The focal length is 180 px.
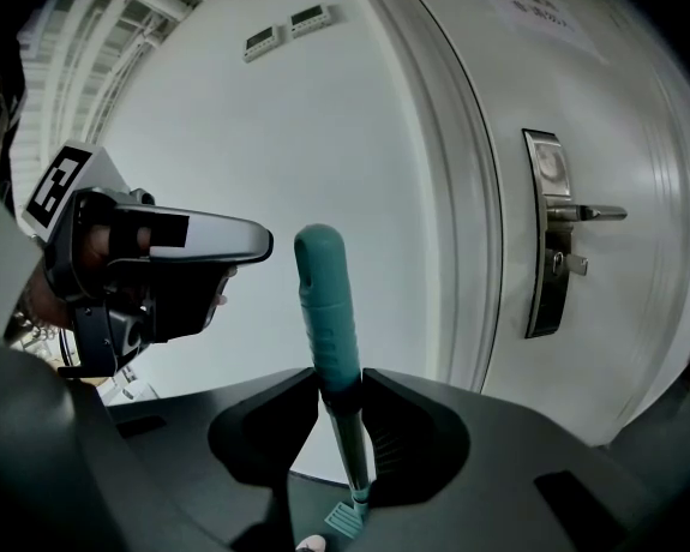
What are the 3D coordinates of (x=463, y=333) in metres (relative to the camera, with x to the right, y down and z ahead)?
(0.190, 0.092, 0.254)

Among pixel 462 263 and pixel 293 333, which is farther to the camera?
pixel 293 333

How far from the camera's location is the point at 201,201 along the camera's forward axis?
12.58 inches

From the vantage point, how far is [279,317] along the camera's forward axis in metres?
0.340

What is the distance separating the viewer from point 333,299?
0.080 metres

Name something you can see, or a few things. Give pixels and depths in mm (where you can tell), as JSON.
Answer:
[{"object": "metal lever handle", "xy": [559, 233]}, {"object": "plain white wall", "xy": [262, 132], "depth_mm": 256}]

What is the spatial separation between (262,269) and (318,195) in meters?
0.170

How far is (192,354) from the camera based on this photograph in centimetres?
35.2

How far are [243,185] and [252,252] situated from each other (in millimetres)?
286

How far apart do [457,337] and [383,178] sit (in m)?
0.271

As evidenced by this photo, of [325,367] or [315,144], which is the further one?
[315,144]

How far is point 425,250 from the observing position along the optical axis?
249 millimetres

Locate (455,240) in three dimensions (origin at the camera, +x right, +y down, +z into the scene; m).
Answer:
(0.143, -0.045, 0.211)

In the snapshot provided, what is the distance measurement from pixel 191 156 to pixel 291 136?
0.915 feet

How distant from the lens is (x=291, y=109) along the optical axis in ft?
0.773

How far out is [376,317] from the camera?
0.294 metres

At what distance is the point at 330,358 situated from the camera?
0.086 metres

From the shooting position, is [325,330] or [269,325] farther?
[269,325]
